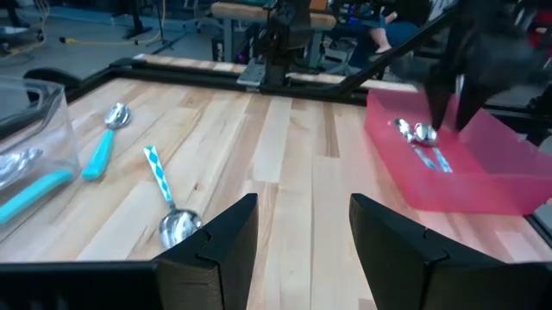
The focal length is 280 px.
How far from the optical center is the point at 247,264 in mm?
86

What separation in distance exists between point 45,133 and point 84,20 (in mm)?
5488

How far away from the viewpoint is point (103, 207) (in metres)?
0.31

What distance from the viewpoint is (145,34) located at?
13.288ft

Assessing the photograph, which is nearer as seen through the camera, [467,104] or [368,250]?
[368,250]

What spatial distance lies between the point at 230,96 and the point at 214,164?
0.24m

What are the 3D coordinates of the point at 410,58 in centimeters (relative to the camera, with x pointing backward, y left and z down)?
(-35.5, -16.9, -12.7)

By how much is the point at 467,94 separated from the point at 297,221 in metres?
0.29

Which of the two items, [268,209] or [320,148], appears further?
[320,148]

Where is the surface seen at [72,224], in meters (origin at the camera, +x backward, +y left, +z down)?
(-0.287, 0.215, 0.069)

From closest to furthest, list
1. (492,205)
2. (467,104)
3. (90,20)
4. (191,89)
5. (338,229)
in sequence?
(338,229) < (492,205) < (467,104) < (191,89) < (90,20)

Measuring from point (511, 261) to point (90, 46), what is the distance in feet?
14.33

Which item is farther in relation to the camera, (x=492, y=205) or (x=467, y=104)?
(x=467, y=104)

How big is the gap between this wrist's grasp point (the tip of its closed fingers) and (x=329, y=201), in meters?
0.25

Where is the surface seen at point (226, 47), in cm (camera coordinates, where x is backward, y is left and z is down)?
(-195.5, 36.8, -77.3)

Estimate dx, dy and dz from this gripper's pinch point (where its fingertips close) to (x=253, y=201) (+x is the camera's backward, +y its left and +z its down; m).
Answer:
(0.011, 0.019, -0.004)

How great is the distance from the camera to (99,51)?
10.942 feet

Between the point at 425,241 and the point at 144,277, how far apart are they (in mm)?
62

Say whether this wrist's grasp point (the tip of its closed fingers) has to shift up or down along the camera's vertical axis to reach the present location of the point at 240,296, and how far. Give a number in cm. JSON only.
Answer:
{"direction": "down", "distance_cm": 2.0}

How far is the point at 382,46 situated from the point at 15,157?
228.4cm

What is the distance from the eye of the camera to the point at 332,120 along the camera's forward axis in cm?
53.7

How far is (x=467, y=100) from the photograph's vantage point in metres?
0.38

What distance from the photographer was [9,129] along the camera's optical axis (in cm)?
40.6

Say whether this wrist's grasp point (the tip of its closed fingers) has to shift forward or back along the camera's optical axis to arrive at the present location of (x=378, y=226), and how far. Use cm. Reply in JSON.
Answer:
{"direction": "back", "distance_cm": 2.8}

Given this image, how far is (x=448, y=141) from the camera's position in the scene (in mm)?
509

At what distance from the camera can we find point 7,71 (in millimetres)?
2628

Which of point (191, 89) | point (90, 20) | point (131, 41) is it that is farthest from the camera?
point (90, 20)
